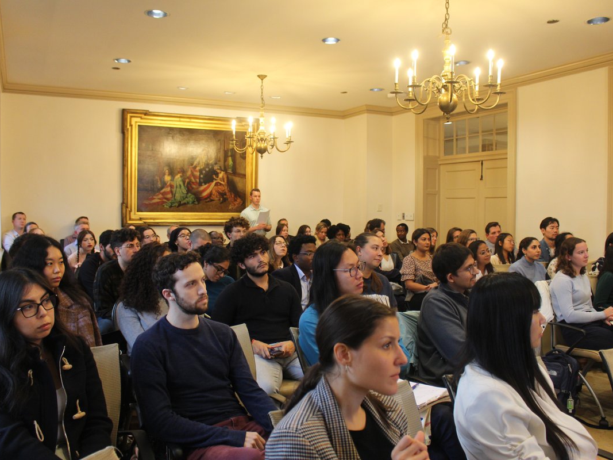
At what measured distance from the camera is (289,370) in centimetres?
351

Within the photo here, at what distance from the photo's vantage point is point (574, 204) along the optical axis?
24.5 feet

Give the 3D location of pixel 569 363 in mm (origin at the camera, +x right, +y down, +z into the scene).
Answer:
(1670, 846, 3567)

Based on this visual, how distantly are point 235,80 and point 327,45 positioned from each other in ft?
7.23

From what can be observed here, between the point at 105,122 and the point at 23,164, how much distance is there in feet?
4.70

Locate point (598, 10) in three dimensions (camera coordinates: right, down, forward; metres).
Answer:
(2.88, -2.16, 5.53)

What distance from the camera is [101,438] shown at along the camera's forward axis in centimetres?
215

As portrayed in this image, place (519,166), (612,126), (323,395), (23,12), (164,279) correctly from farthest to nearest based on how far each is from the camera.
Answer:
(519,166), (612,126), (23,12), (164,279), (323,395)

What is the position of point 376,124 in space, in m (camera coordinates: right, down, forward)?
(1.30, -1.97, 10.48)

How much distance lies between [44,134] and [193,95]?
2.47m

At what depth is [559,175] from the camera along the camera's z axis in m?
7.66

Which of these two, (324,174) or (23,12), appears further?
(324,174)

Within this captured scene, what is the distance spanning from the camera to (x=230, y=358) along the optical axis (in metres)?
2.60

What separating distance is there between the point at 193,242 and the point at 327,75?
347 centimetres

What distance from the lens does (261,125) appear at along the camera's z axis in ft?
27.4

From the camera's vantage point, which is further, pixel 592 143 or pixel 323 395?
pixel 592 143

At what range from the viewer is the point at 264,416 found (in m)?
2.48

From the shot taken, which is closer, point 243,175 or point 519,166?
point 519,166

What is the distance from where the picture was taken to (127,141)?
30.9 ft

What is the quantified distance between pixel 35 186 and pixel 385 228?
19.6 feet

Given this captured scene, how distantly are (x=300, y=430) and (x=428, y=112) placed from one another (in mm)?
9021

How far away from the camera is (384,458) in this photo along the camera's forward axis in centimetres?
154

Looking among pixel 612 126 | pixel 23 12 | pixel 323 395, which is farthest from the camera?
pixel 612 126
